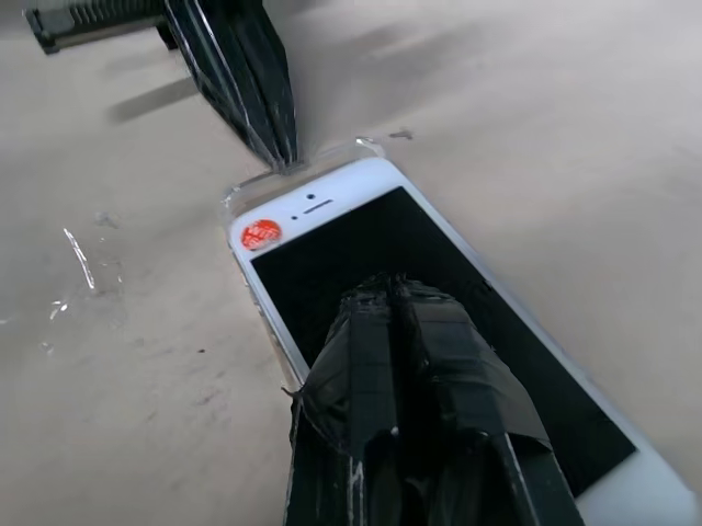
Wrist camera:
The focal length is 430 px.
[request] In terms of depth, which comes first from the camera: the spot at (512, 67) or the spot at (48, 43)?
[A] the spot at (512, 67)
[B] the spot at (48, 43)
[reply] B
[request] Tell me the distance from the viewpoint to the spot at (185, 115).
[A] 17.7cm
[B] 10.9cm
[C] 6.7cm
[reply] A
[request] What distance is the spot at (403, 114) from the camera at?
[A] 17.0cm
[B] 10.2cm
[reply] A
